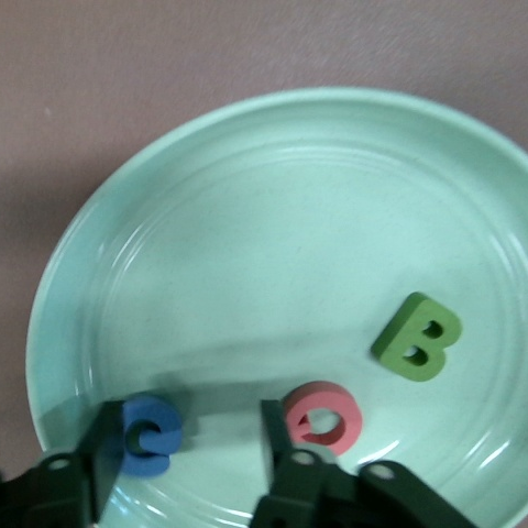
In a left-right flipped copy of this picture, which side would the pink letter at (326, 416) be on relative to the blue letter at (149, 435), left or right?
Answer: left
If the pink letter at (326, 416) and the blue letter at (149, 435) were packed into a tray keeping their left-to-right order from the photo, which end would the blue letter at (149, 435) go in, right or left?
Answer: left
